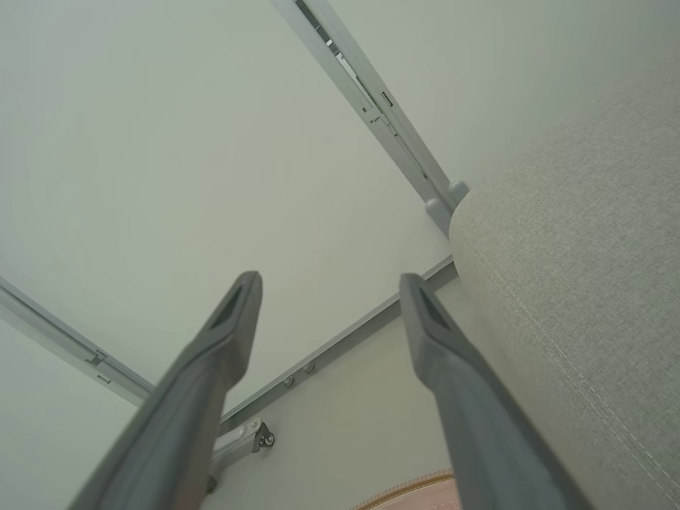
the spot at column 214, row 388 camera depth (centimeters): 7.6
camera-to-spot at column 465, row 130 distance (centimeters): 78.5
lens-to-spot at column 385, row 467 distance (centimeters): 69.3
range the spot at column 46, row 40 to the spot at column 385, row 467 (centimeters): 110.6
